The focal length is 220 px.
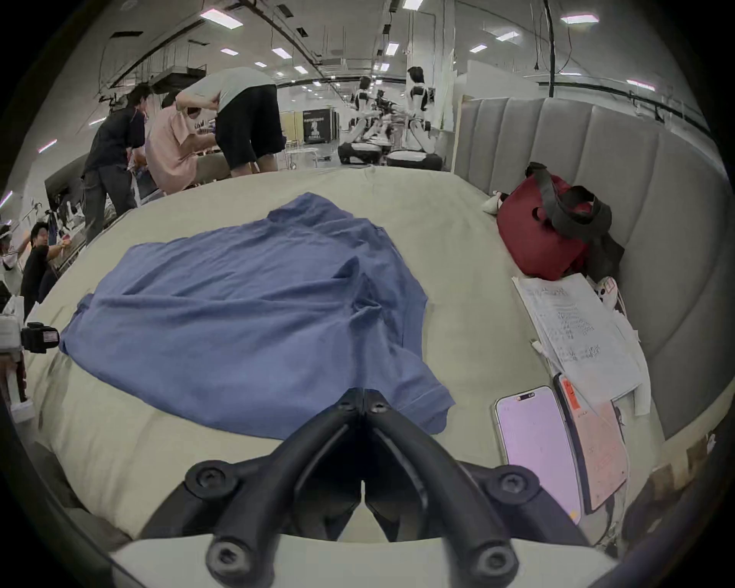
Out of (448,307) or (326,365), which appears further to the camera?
(448,307)

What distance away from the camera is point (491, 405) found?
155mm

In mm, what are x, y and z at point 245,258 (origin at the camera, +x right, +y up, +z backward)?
(-189, 56, -301)

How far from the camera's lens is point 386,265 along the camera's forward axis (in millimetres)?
285

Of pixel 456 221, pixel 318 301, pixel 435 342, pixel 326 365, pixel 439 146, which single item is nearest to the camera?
pixel 326 365

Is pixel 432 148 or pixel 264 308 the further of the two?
pixel 432 148

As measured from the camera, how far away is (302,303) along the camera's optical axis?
0.229 metres

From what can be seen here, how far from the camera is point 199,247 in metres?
0.327

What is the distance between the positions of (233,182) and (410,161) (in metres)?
2.235

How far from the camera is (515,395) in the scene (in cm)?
15.6

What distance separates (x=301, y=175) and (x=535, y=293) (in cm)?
78.7

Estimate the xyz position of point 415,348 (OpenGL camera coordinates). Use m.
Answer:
(0.045, -0.052, -0.199)

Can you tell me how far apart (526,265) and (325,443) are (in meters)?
0.364

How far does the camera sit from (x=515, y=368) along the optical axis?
7.06 inches

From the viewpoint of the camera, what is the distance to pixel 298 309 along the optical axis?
0.739ft

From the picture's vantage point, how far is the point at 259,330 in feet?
0.669

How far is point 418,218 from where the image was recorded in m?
0.413

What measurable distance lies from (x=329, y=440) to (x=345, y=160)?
148.81 inches

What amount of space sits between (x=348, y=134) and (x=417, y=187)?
3.310 metres

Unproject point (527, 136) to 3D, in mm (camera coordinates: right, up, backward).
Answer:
(401, 395, -350)

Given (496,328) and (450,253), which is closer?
(496,328)

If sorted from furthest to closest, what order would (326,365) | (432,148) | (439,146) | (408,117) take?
(439,146) > (432,148) > (408,117) > (326,365)

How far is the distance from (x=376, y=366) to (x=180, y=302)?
0.891 ft
